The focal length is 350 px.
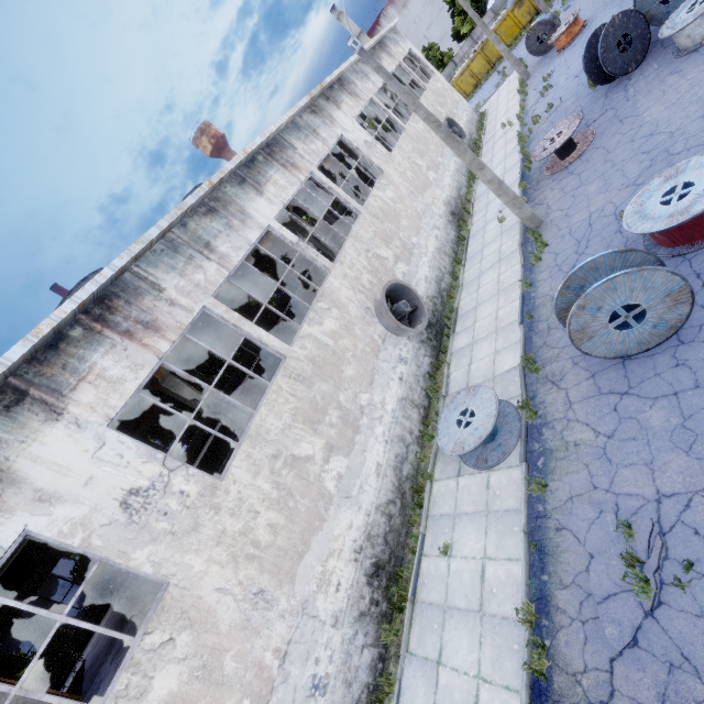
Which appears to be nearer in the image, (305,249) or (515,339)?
(515,339)

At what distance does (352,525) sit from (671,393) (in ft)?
24.6

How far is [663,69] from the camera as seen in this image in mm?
12242

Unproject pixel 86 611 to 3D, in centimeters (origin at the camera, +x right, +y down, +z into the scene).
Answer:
(-1415, 1380, 1875)

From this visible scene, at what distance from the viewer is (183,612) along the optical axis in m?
6.69

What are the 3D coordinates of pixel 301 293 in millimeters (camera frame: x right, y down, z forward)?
(-5079, -5972, 35719)

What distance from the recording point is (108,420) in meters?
7.25

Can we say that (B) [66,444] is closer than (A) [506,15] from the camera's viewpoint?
Yes

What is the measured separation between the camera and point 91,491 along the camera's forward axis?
263 inches

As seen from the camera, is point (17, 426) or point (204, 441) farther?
point (204, 441)

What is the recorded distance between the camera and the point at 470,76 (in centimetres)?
3953

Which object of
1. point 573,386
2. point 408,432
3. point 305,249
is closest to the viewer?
point 573,386

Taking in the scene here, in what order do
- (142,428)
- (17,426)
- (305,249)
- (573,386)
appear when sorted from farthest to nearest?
(142,428)
(305,249)
(573,386)
(17,426)

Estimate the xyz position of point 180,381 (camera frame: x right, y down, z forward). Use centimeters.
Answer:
(-541, 92, 1113)

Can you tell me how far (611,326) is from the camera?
7.02 m

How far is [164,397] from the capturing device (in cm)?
2214

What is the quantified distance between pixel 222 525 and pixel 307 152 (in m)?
14.1

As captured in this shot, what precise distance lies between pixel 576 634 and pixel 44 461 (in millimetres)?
9646

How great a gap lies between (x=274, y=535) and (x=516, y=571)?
16.9 ft

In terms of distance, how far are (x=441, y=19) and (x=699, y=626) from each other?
8776 cm

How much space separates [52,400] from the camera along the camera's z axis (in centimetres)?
689

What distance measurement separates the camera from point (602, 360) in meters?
7.99

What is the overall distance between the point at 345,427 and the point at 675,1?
19.3m
